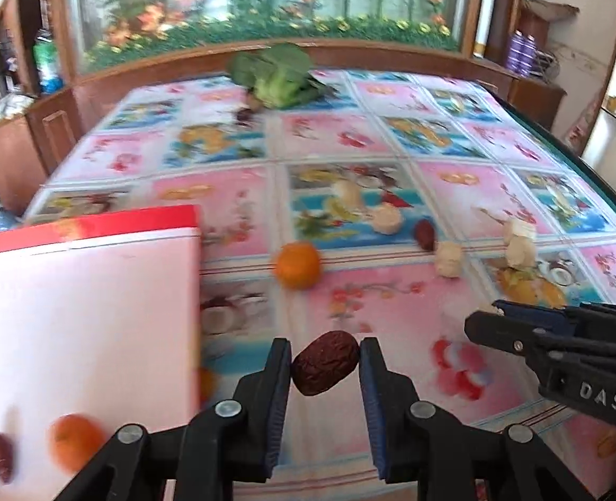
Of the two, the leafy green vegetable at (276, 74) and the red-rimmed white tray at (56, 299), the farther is the leafy green vegetable.
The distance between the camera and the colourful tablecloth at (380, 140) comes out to 37.1 cm.
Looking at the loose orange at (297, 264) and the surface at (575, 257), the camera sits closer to the loose orange at (297, 264).
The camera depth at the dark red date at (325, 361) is 10.8 cm.
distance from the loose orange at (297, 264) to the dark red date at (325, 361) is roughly 9.4 cm
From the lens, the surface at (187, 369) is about 16.2 cm away.
